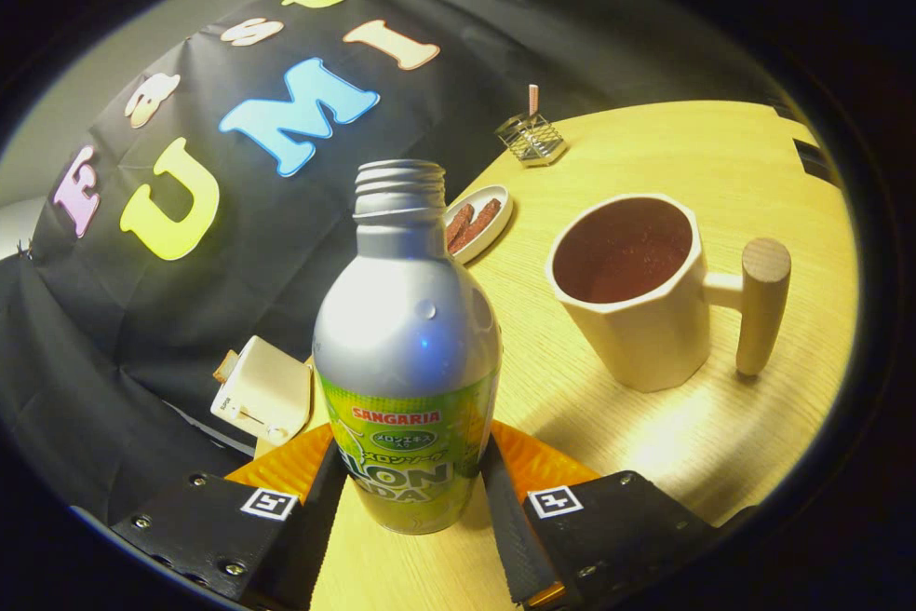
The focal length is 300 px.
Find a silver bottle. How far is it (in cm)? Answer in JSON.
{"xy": [408, 333], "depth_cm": 7.9}
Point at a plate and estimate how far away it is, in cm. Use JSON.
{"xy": [494, 191], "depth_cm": 51.3}
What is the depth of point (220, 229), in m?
0.609
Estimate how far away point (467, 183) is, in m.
0.735
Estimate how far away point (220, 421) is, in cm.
75.1
